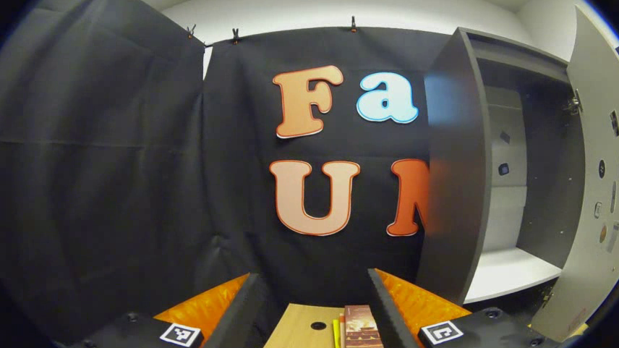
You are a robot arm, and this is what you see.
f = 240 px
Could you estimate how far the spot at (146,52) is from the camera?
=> 541 millimetres.
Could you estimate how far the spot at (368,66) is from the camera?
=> 825 millimetres.
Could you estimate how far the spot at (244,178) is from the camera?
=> 934 millimetres.
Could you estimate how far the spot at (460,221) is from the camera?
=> 407 millimetres.
